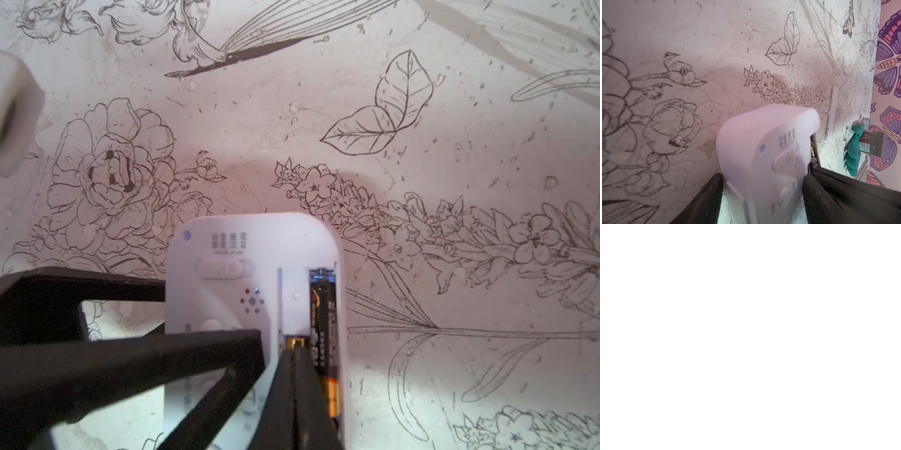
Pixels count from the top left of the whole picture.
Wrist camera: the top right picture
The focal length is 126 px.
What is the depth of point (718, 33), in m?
0.091
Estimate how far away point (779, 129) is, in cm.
7.2
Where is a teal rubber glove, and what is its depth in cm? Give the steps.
Position in the image: (854, 153)
Edge pixels: (849, 173), (858, 124)
Apparent span = sqrt((858 - 849)^2 + (173 - 124)^2) = 50 px
True span ≈ 13.0 cm
Depth = focal length * true span / apparent span = 126 * 13.0 / 50 = 32.8 cm
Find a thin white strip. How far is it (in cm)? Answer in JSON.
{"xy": [832, 109], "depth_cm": 24.3}
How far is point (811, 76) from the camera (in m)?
0.183
